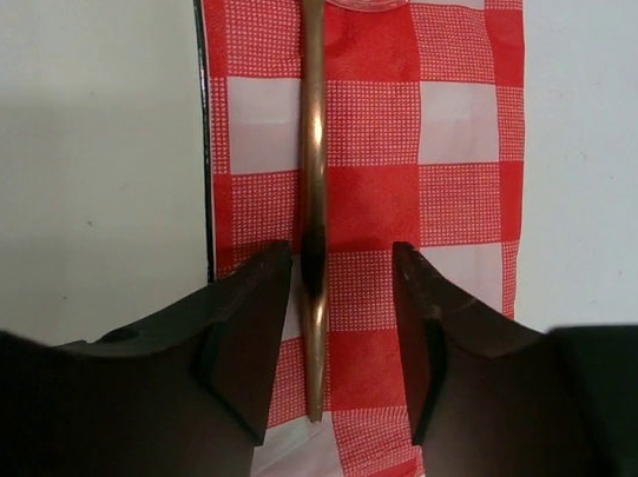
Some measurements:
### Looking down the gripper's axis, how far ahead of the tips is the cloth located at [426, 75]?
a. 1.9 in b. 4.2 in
a

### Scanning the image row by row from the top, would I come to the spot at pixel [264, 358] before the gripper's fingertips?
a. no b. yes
a

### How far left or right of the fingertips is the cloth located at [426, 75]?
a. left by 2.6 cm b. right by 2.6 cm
b

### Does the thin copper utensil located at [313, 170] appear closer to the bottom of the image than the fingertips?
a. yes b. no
b

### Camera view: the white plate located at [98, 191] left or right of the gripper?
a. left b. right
a

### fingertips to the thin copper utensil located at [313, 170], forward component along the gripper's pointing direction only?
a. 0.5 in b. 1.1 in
a

